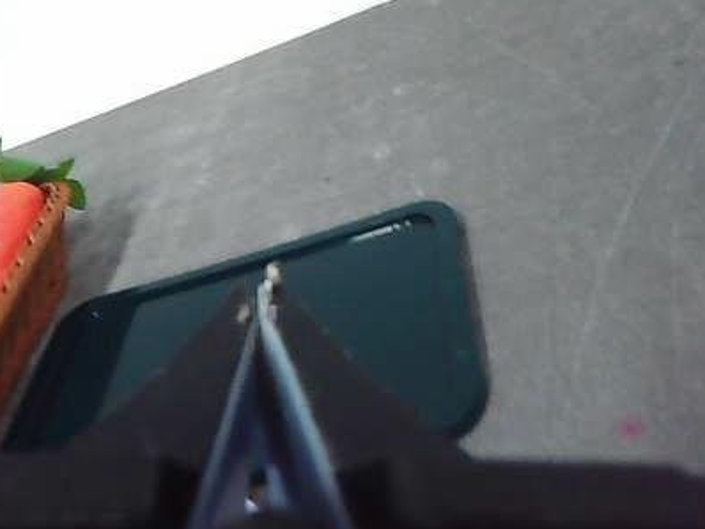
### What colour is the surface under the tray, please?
The surface under the tray is grey.

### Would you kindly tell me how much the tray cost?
I'm sorry, but the tray's price can't be told from this photo.

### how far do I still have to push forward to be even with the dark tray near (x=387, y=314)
24.0 cm.

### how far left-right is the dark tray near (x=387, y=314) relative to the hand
Right 6.4 cm.

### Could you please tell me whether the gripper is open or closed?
It looks closed.

